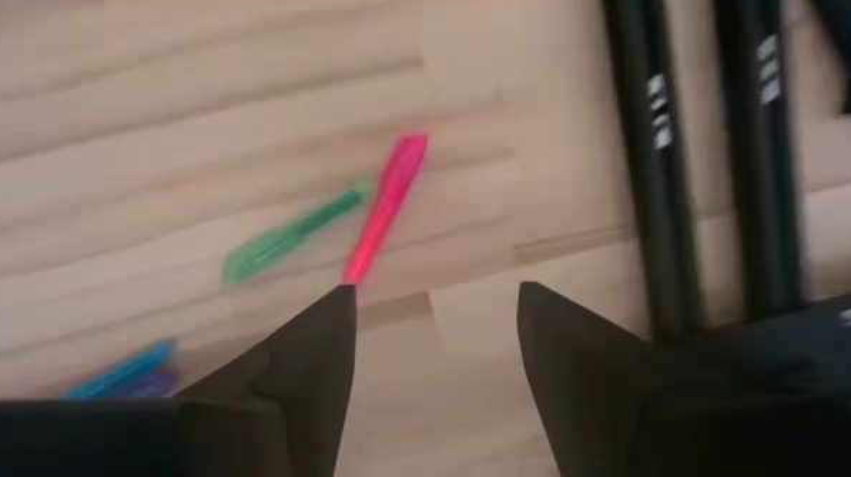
If this image were projected onto a thin translucent screen, which side of the blue marker at pixel column 124, row 370 would the green marker at pixel column 294, row 235 seem to be on, left or right, to someone standing beside the projector?

right

Which side of the blue marker at pixel column 124, row 370, right or left from the camera's view, is nearer to the green marker at pixel column 294, row 235 for a hand to reach in?

right

